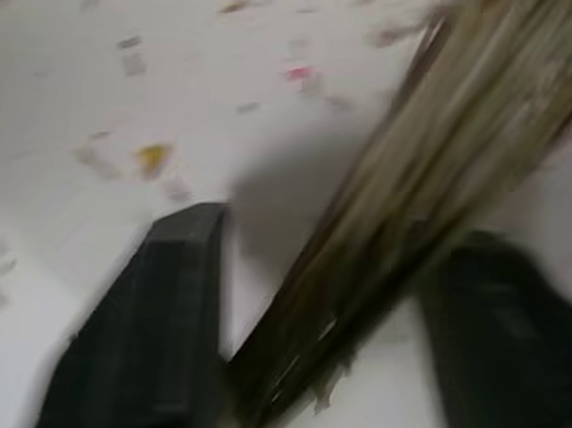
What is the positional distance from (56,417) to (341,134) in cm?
5.9

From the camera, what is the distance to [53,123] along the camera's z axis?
0.113 metres

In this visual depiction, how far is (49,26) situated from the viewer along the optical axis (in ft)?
0.365

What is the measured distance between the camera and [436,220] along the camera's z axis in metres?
0.092

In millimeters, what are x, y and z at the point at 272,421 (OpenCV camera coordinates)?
(-2, 27, 98)

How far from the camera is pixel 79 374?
6.6 cm

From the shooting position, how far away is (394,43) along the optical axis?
10.3 centimetres

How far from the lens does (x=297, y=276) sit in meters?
0.101

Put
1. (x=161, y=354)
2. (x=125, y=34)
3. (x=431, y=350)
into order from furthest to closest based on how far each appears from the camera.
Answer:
(x=125, y=34) → (x=431, y=350) → (x=161, y=354)

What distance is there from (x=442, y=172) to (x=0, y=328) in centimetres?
7.6

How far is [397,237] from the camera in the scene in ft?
0.308

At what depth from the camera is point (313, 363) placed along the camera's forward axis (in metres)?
0.096

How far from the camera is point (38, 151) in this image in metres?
0.114

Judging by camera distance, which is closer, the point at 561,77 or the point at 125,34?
the point at 561,77

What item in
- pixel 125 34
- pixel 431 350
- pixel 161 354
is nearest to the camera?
pixel 161 354

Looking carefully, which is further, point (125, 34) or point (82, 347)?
point (125, 34)

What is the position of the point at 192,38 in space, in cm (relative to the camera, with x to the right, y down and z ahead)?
(-1.4, -2.6, 10.8)

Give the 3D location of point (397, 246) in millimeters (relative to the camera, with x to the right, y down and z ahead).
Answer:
(14, 4, 94)

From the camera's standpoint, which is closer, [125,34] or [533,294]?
[533,294]

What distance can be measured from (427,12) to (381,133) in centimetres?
1.9

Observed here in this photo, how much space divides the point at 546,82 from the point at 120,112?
0.202 ft

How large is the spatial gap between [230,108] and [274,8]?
0.016m

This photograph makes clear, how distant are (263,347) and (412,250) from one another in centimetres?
2.2
